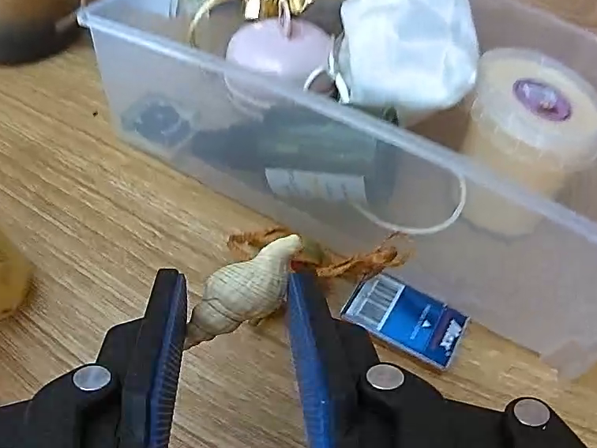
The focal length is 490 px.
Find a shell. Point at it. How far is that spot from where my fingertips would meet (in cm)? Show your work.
Where the fingertips would meet: pixel (235, 300), depth ≈ 12.9 cm
Shell: pixel (245, 291), depth ≈ 11.8 cm
Forward = object depth - fingertip depth = 11.8 - 12.9 = -1.1 cm
Right of the fingertips ≈ 0.2 cm
Down from the fingertips ≈ -0.6 cm
Distance = √(forward² + right² + down²) = √((-1.1)² + 0.2² + (-0.6)²) = 1.3 cm
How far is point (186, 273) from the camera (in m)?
0.196
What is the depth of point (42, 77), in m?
0.297
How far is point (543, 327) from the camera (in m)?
0.149
